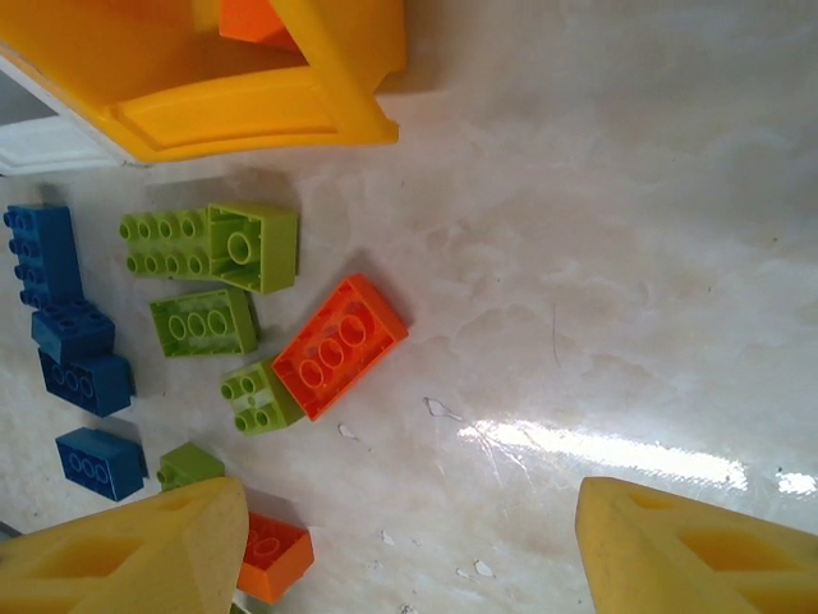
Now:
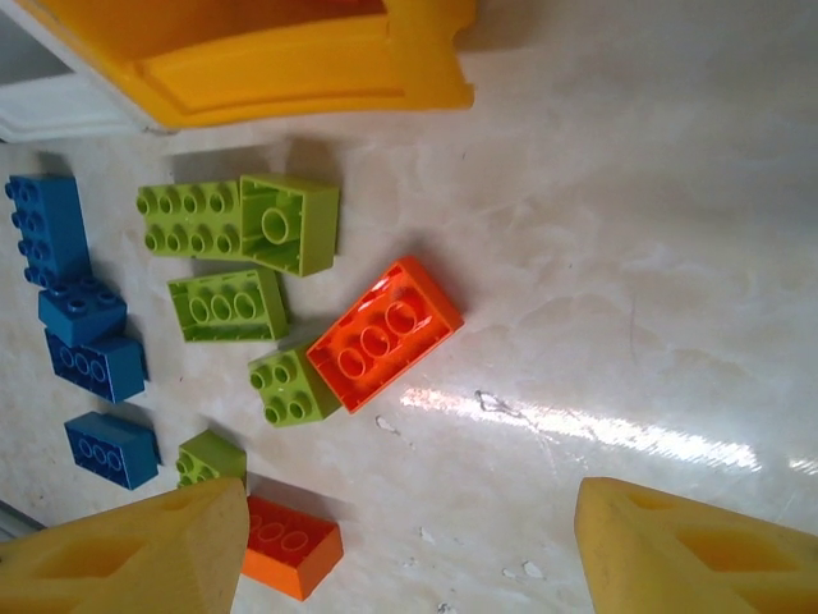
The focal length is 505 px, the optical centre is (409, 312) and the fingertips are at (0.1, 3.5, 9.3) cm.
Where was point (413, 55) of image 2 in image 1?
[337, 98]
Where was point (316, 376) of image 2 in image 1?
[280, 387]
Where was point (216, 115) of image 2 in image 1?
[183, 151]
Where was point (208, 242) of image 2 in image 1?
[182, 264]
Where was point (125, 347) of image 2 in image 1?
[113, 364]
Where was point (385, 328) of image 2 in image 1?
[339, 340]
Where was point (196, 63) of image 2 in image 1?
[162, 105]
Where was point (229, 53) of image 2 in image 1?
[189, 97]
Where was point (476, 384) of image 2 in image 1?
[423, 391]
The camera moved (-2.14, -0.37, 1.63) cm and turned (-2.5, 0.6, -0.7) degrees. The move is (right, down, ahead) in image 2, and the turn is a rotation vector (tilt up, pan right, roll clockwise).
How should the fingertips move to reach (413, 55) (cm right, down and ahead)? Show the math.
Match in image 1: (337, 98)
Lens distortion: small
Corrected for the turn = (337, 98) rotated by (2.5, -0.6, 0.7) degrees = (333, 70)
Parallax in x = 333 - 413 = -80 px
Pixels from centre = 333 - 409 = -76 px
Depth = (focal length * move right - pixels from centre * move ahead) / parallax = (505 * (-2.14) - (-76) * 1.63) / (-80) = (-1080.7 - (-123.88)) / (-80) = -956.82 / (-80) = 12.0 cm
Right of the camera = (x - centre x) * depth / focal length = (413 - 409) * 12.0 / 505 = 0.1 cm
Down from the camera = (y - centre y) * depth / focal length = (55 - 312) * 12.0 / 505 = -6.1 cm
From the fingertips = (right, down, depth) - fingertips = (0.1, -6.1, 12.0) - (0.1, 3.5, 9.3) = (0.0, -9.6, 2.7) cm
Between the fingers? no
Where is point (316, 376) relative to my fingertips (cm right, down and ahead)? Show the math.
Match in image 1: (280, 387)
Lens distortion: small
Corrected for the turn = (280, 387) rotated by (2.5, -0.6, 0.7) degrees = (274, 363)
Parallax in x = 274 - 316 = -42 px
Pixels from centre = 274 - 409 = -135 px
Depth = (focal length * move right - pixels from centre * move ahead) / parallax = (505 * (-2.14) - (-135) * 1.63) / (-42) = (-1080.7 - (-220.05)) / (-42) = -860.65 / (-42) = 20.5 cm
Right of the camera = (x - centre x) * depth / focal length = (316 - 409) * 20.5 / 505 = -3.8 cm
Down from the camera = (y - centre y) * depth / focal length = (376 - 312) * 20.5 / 505 = 2.6 cm
From the fingertips = (right, down, depth) - fingertips = (-3.8, 2.6, 20.5) - (0.1, 3.5, 9.3) = (-3.9, -0.9, 11.2) cm
Between the fingers? no
